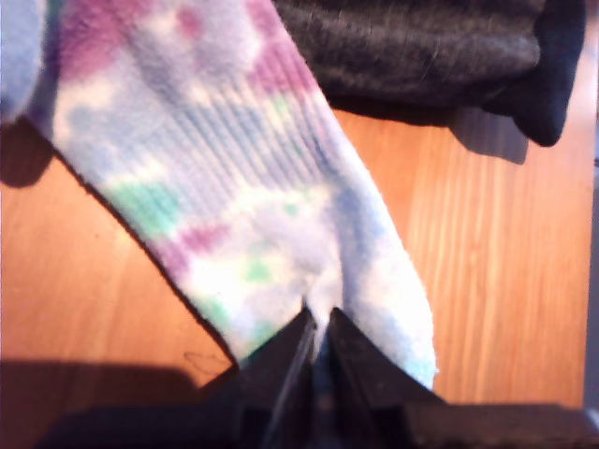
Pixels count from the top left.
depth at the surface at (260, 214) ... 12.3 cm
closer to camera (the surface at (105, 154) vs the surface at (332, 99)) ... the surface at (105, 154)
point-to-point distance the surface at (332, 99)–the black sock near (420, 47) ... 3.3 cm
the black sock near (420, 47) distance to camera ... 12.7 cm
Euclidean the surface at (467, 195)–the surface at (260, 214) ... 8.2 cm
the surface at (467, 195) camera depth ... 15.9 cm
the surface at (182, 217) depth (from camera) ... 11.7 cm
measured distance the surface at (158, 205) to the surface at (182, 217) ... 0.7 cm
